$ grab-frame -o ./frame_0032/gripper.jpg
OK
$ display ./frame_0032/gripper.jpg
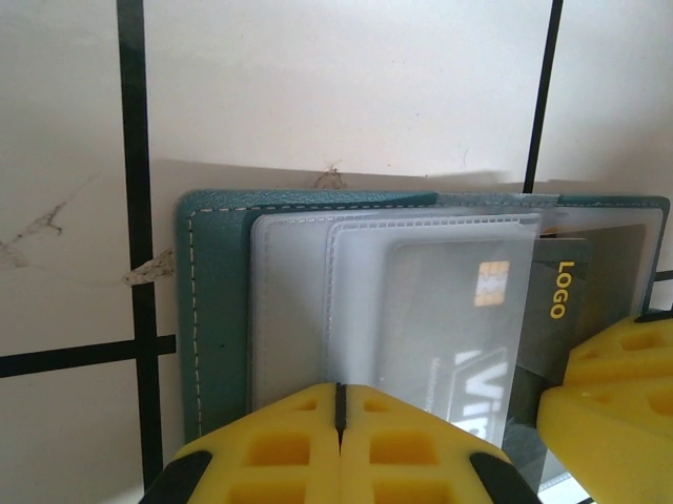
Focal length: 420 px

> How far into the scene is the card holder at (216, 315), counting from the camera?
8cm
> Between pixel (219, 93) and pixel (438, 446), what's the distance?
7cm
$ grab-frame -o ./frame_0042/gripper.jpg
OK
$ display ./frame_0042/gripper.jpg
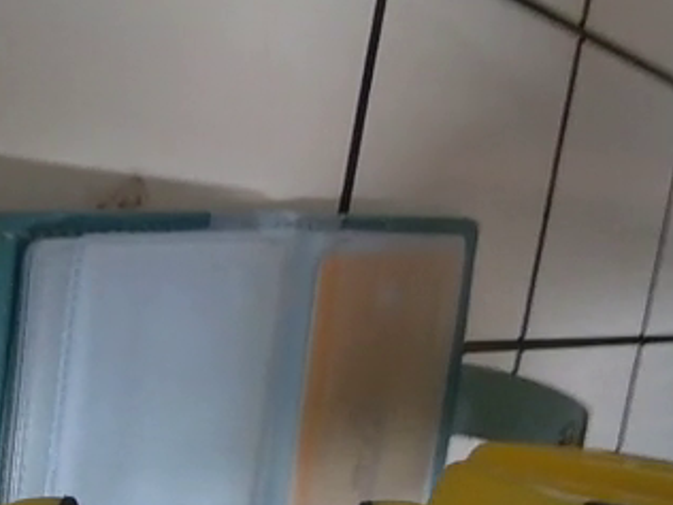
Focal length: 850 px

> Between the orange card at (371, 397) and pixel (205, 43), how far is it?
9cm
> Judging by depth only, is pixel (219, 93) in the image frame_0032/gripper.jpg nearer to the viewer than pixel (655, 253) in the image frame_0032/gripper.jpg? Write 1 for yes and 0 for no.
1
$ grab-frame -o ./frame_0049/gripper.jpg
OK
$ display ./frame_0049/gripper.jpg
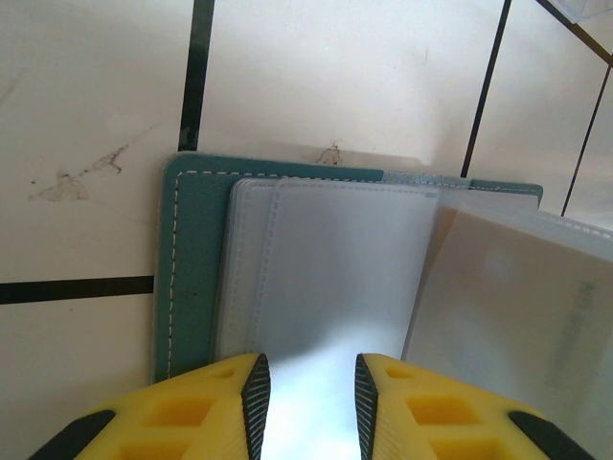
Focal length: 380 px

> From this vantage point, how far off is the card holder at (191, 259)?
8cm
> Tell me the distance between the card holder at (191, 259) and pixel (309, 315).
3cm
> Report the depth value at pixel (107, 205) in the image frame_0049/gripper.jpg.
7cm
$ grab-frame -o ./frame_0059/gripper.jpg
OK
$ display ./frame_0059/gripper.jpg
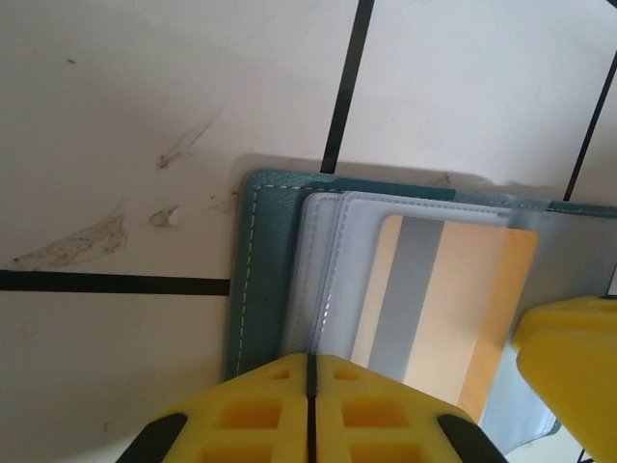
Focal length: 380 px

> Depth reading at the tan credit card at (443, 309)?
11cm
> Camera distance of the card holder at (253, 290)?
9cm
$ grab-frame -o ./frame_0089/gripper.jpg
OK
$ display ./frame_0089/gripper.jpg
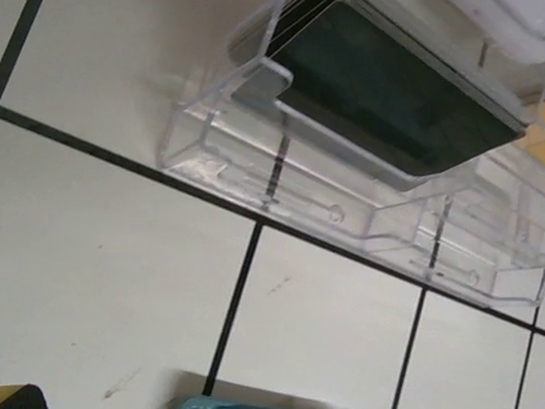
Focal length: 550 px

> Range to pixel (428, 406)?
27cm
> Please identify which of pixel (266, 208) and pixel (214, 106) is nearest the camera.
Pixel (214, 106)
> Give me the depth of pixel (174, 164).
20cm
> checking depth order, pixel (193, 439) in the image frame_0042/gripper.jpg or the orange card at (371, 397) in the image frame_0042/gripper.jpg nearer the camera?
Pixel (193, 439) in the image frame_0042/gripper.jpg
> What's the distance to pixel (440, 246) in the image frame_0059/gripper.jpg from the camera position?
10cm
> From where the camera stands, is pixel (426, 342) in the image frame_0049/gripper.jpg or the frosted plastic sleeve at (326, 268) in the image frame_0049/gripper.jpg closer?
The frosted plastic sleeve at (326, 268) in the image frame_0049/gripper.jpg
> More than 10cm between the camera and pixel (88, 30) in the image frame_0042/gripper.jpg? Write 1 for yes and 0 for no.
1
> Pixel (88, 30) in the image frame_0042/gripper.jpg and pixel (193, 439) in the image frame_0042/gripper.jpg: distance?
8cm
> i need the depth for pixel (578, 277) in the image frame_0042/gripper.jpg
30cm
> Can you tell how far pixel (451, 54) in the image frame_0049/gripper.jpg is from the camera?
11cm
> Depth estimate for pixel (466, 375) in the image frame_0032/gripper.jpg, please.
10cm
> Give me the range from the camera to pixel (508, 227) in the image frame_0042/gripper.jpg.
26cm
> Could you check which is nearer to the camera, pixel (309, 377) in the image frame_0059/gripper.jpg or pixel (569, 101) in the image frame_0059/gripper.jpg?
Pixel (309, 377) in the image frame_0059/gripper.jpg
